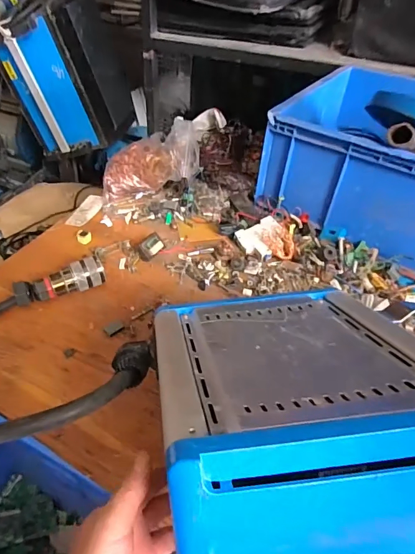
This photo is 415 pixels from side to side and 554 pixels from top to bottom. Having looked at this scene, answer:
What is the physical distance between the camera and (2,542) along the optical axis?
32.54 inches

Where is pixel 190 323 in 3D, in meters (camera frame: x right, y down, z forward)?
(-0.019, 0.049, 0.427)

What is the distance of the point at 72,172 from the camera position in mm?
1445

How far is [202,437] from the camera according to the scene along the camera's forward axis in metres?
0.240

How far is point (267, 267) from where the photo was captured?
26.61 inches

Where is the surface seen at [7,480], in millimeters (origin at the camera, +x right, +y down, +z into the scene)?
(-480, 489, 917)

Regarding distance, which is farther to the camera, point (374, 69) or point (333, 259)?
point (374, 69)

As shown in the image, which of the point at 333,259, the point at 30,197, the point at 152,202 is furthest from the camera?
the point at 30,197

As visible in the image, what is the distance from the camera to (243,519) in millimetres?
231

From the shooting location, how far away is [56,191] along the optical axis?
4.045 ft

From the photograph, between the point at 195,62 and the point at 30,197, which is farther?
the point at 195,62

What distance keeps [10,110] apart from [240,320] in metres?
1.684

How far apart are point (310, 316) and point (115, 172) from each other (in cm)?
49.0

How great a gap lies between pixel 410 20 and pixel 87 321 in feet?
2.720

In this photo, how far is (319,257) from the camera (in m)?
0.669

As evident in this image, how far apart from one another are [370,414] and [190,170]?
0.544 metres

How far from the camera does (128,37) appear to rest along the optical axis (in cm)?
138.5

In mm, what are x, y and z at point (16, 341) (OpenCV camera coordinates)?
(-266, 90, 535)

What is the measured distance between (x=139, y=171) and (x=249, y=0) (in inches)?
18.25

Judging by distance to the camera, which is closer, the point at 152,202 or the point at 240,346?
the point at 240,346

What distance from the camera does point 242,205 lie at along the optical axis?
0.764 m

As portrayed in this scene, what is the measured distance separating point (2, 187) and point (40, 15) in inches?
22.99

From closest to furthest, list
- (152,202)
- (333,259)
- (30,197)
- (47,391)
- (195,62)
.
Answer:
1. (47,391)
2. (333,259)
3. (152,202)
4. (30,197)
5. (195,62)
